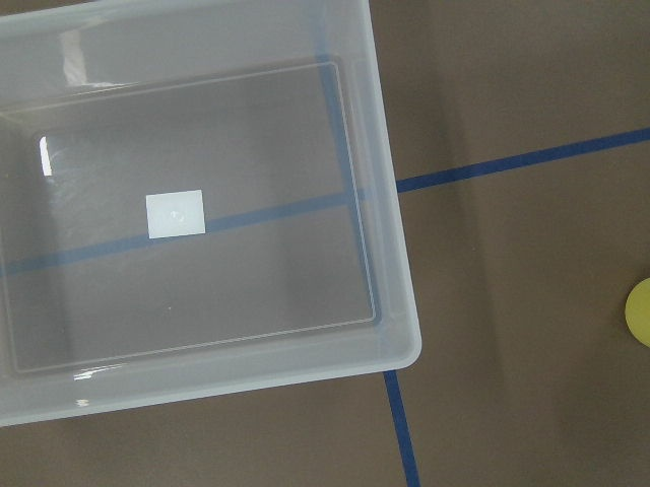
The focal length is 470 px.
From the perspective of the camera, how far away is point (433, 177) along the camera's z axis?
377mm

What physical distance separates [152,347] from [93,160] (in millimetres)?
156

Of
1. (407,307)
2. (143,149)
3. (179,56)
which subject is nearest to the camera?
(407,307)

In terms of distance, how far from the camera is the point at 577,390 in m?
0.37

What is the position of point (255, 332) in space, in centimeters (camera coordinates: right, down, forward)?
(-5.5, 6.8, 37.2)

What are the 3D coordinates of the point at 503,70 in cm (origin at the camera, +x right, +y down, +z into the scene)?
(14.3, -14.1, 37.9)

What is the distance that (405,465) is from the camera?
368mm

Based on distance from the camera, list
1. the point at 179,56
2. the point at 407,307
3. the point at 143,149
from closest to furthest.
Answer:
the point at 407,307 < the point at 179,56 < the point at 143,149

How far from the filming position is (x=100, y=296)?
0.37m

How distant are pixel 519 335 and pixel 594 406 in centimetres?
8.0

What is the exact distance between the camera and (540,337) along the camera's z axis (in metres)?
0.37

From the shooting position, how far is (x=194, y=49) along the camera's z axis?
0.34 metres

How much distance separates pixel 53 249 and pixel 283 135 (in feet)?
0.67

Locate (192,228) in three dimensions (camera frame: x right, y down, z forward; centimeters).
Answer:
(-10.6, -1.4, 37.5)

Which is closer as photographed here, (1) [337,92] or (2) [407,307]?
(2) [407,307]

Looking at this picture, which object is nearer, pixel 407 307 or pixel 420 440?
pixel 407 307

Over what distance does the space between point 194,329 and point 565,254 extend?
0.30m

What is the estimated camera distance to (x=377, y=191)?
325mm

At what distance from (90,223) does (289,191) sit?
161 mm

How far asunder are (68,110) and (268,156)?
0.17 metres

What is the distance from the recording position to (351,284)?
1.223ft

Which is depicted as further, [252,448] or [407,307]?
[252,448]

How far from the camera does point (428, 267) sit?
37.4 cm
